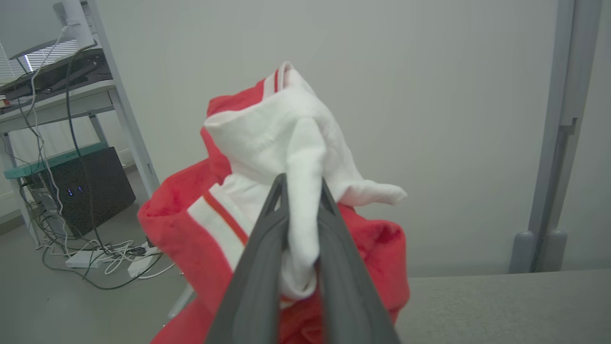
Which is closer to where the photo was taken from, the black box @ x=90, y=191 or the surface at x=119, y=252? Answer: The surface at x=119, y=252
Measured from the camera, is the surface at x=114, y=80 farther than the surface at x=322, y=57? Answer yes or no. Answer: Yes
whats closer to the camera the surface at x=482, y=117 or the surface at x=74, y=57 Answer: The surface at x=482, y=117
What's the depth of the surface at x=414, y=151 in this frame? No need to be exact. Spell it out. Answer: Fifty-two centimetres
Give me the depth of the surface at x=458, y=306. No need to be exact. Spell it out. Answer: Twenty-nine centimetres
